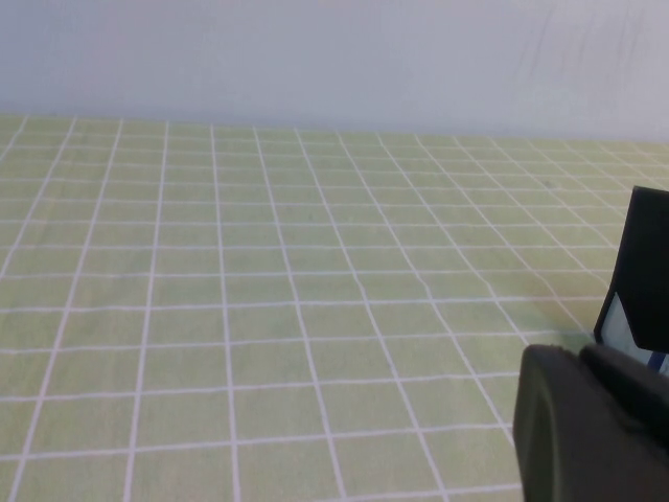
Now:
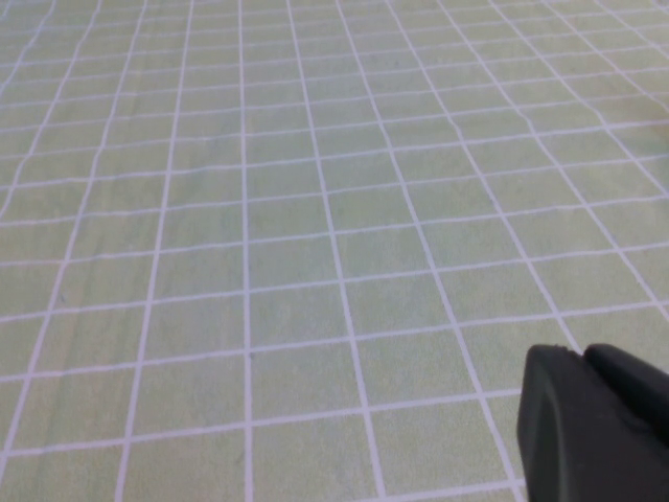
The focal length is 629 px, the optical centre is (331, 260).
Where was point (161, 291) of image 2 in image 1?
[39, 444]
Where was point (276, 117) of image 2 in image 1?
[188, 259]
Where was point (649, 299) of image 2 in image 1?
hidden
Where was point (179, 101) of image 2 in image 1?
[90, 234]
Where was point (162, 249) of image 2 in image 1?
[47, 395]
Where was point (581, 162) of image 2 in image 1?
[472, 332]
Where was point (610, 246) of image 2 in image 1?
[495, 420]
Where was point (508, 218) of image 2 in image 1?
[403, 383]
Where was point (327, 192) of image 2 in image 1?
[230, 343]
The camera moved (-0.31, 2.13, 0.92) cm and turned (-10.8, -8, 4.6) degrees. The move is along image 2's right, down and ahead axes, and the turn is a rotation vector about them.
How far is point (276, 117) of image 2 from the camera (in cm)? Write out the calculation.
Match in image 1: (188, 259)
Lens distortion: small
With the camera's turn undone = (188, 259) rotated by (10.8, 8, -4.6) degrees = (272, 148)
Disparity in y = 148 − 117 = 31 px
Pixels from centre = 148 − 260 = -112 px
Depth = (focal length × move down − pixels from centre × move ahead) ÷ disparity = (629 × 2.13 − (-112) × 0.92) ÷ 31 = (1339.77 − (-103.04)) ÷ 31 = 1442.81 ÷ 31 = 46.5 cm
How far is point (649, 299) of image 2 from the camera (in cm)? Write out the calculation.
Match in image 1: hidden, so can't triangulate
Depth ≈ 30.5 cm
